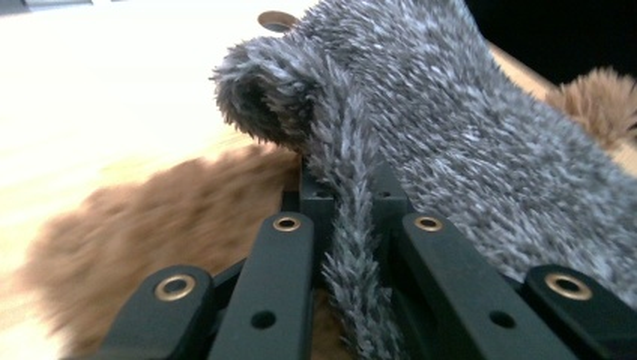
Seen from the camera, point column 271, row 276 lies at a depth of 61 mm.
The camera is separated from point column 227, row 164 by 246 mm.
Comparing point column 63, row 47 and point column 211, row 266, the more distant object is point column 63, row 47.
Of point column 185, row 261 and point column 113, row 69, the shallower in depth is point column 185, row 261.
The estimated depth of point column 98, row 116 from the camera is 249 mm.
